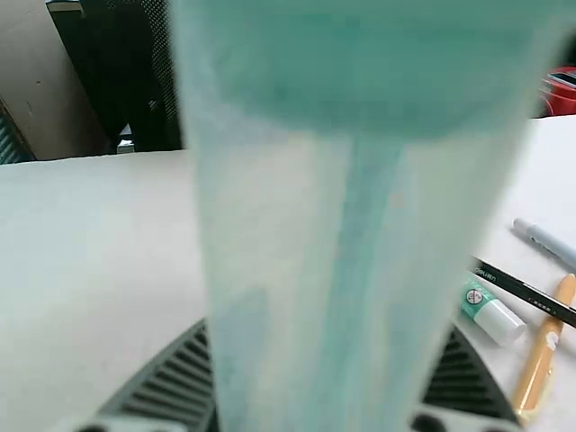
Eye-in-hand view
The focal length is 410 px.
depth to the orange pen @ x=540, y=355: 216 millimetres
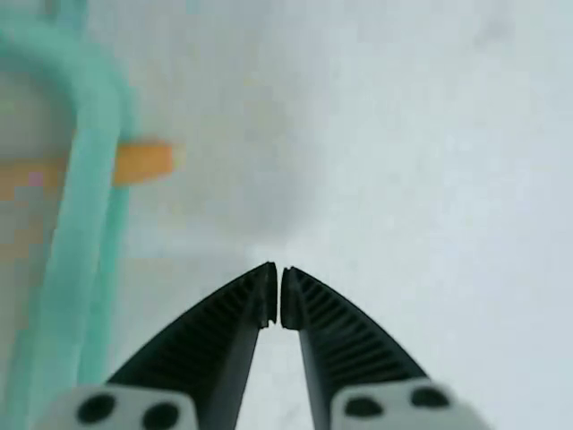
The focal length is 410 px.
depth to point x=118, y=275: 153 millimetres
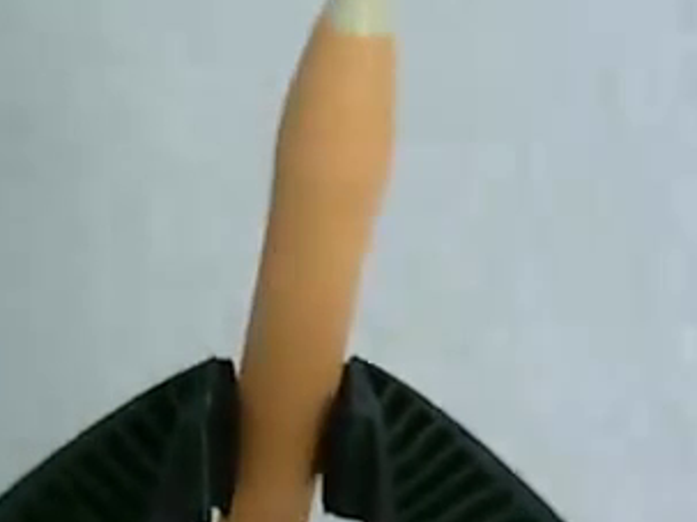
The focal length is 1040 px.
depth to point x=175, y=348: 257 millimetres
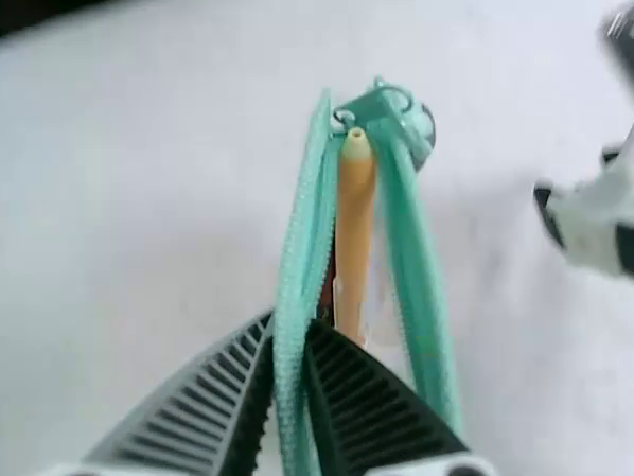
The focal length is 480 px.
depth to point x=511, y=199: 349 millimetres
